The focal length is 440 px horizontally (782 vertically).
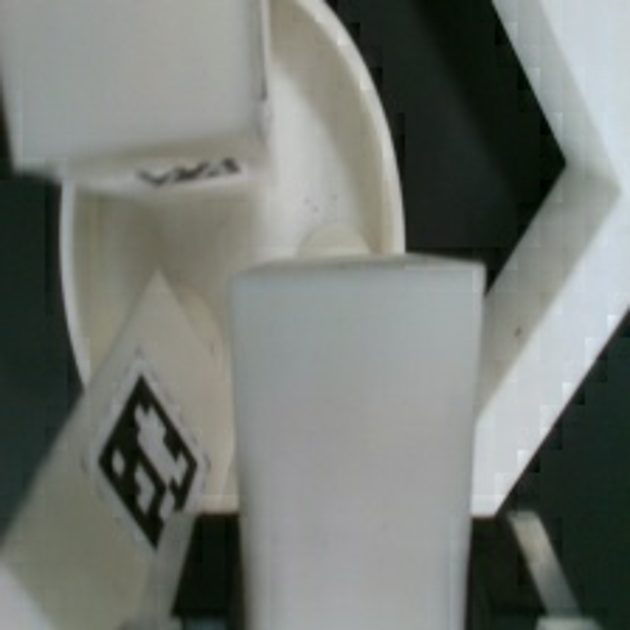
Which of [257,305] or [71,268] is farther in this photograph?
[71,268]

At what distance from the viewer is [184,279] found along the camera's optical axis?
0.167 m

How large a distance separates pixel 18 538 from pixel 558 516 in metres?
0.196

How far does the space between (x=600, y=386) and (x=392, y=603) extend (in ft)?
0.483

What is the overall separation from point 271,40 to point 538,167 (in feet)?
0.328

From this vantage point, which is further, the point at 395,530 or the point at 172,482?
the point at 172,482

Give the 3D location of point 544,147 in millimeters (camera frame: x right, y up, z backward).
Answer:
(82, 33, -162)

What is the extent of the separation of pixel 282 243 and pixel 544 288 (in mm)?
90

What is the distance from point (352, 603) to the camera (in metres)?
0.077

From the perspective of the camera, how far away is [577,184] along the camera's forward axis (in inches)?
6.05

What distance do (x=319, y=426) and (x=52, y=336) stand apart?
13.3cm

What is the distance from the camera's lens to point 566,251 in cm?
14.5

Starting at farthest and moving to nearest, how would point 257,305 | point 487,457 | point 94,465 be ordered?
point 487,457 → point 94,465 → point 257,305

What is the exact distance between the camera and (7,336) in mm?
161

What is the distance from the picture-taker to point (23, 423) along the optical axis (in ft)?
0.554

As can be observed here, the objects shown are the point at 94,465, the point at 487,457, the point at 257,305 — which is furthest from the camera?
the point at 487,457

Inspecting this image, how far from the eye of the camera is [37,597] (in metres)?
0.105

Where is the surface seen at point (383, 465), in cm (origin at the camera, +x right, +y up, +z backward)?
(1.1, -1.5, -7.4)

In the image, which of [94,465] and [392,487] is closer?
[392,487]

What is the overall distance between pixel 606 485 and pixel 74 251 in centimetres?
21.9

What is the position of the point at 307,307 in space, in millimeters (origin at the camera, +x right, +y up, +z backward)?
(-2, 0, -70)

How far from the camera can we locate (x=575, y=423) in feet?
0.606

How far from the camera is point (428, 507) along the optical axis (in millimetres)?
75
